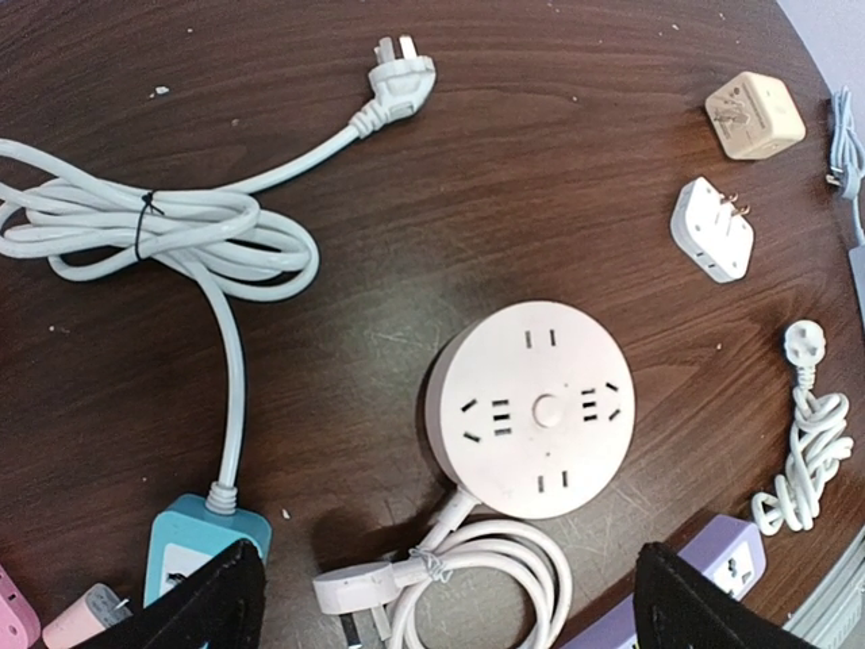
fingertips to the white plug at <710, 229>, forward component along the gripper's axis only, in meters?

about 0.205 meters

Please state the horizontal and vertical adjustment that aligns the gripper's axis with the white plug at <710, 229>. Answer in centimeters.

17.3 centimeters right; 4.5 centimeters up

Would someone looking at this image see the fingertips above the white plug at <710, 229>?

no

